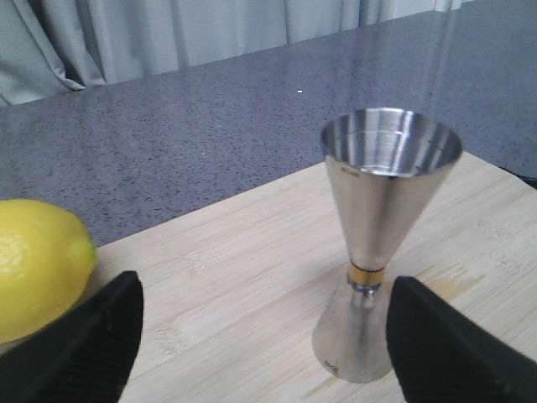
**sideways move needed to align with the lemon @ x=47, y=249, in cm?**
Left: 9.7 cm

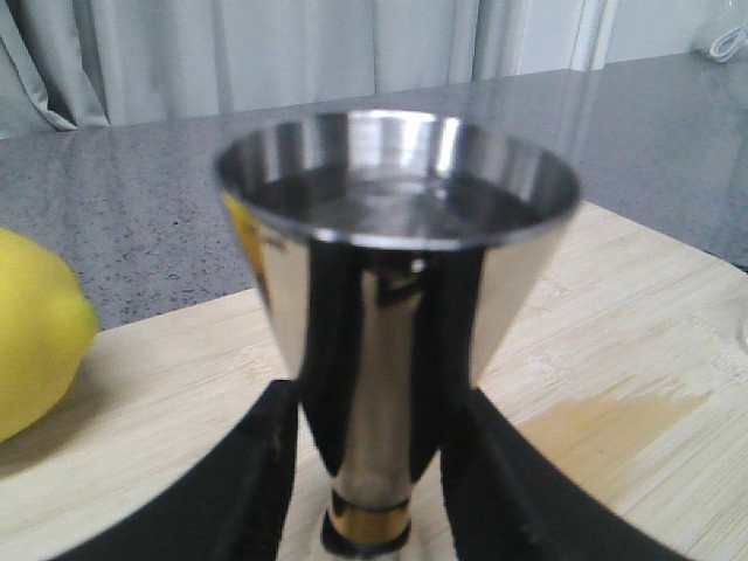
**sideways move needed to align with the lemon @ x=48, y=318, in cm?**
Left: 8.5 cm

